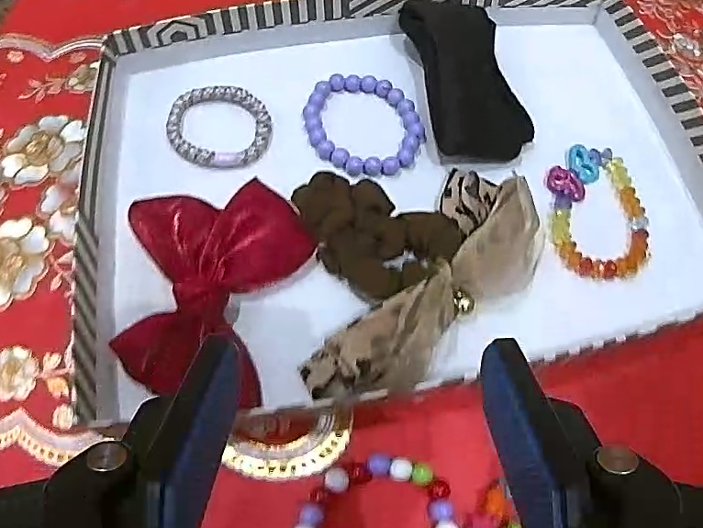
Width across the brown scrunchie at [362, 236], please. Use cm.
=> It's about 4.4 cm across.
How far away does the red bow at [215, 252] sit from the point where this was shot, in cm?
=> Depth: 24.3 cm.
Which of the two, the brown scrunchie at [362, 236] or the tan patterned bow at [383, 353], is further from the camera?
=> The brown scrunchie is further away.
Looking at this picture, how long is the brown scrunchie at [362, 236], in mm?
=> Approximately 68 mm.
